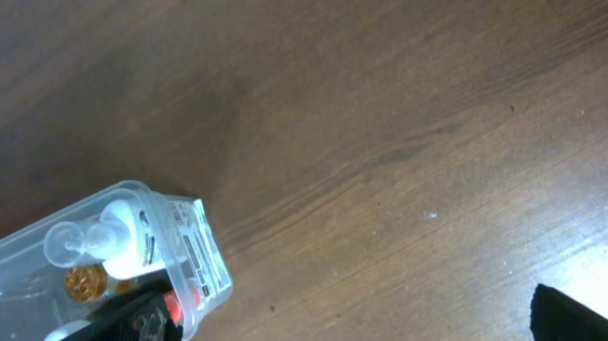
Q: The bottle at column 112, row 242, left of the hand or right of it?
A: Left.
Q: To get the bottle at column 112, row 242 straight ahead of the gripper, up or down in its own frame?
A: Down.
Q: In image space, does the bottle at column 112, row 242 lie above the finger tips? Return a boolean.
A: True.
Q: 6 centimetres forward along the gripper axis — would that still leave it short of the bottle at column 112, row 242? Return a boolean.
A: True
